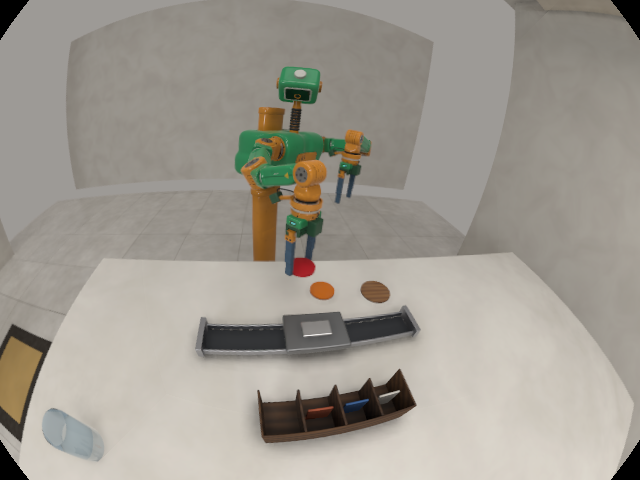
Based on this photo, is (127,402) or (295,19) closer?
(127,402)

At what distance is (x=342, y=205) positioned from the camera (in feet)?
10.496

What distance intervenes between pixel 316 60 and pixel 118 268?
149.34 inches

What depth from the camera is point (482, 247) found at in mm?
1961

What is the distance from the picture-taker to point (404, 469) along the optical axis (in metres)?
0.255

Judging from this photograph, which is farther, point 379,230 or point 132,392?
point 379,230

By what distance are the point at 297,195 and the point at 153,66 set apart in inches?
166.37

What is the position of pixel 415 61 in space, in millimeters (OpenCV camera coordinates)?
(1758, -3286, 3015)

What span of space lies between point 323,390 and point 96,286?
0.782 meters

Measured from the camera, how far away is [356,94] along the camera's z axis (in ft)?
10.742

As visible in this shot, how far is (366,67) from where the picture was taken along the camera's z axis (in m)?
3.019

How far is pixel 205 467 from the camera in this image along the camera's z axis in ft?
0.724

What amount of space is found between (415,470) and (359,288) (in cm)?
55.2

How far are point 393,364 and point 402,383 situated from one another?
116 mm

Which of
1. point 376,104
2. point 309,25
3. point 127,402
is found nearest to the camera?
point 127,402

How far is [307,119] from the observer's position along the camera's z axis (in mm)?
3386

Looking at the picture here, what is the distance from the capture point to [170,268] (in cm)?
65.0

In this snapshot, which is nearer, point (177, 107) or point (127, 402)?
point (127, 402)

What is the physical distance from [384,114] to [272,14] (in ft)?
8.636

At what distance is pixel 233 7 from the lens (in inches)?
79.63

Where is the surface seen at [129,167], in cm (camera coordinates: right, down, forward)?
(-351.6, -133.8, 300.6)

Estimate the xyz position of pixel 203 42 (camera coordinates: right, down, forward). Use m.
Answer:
(-1.828, -3.099, 2.266)

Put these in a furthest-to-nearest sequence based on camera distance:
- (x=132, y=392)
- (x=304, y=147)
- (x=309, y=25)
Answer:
(x=309, y=25)
(x=304, y=147)
(x=132, y=392)
